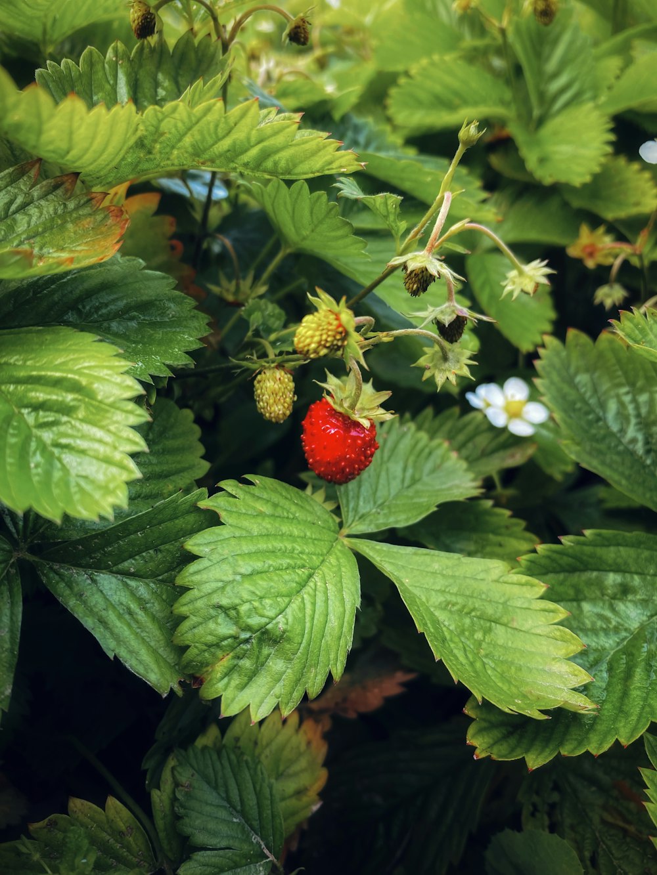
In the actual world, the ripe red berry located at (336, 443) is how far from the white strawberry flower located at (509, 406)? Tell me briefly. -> Best guess: 61 millimetres.
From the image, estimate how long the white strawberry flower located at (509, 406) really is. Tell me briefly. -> Around 17 millimetres long.
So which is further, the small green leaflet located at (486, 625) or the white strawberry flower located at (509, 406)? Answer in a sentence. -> The white strawberry flower is the farther one.
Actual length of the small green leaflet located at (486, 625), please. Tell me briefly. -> Roughly 43 millimetres at its longest.
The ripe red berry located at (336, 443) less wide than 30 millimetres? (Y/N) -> Y.
